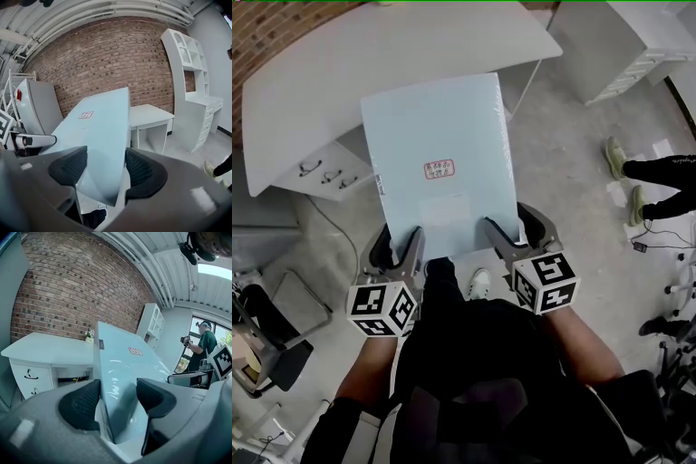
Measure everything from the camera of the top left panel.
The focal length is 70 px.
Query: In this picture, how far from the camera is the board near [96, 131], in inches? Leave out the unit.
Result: 4.7
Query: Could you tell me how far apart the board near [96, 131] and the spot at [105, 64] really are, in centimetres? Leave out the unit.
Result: 110.9
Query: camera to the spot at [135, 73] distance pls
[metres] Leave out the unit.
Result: 0.938
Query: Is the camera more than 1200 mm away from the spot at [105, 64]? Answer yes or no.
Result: No.
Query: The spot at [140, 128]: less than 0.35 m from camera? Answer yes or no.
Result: No.
